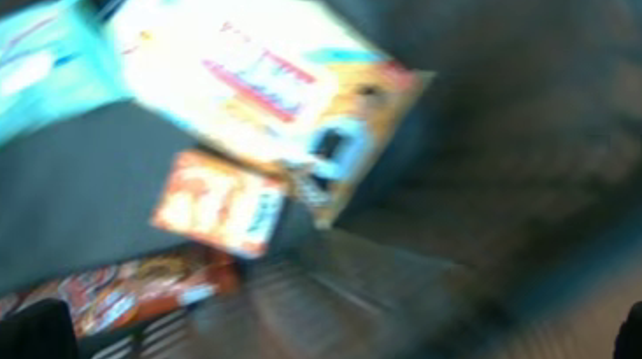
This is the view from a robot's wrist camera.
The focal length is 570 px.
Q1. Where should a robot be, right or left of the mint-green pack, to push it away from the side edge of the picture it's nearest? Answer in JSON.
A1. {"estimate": "left"}

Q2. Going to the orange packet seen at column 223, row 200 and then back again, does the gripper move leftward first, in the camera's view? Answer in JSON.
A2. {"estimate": "yes"}

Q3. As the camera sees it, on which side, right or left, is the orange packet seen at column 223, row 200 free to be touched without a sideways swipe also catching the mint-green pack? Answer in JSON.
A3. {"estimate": "right"}

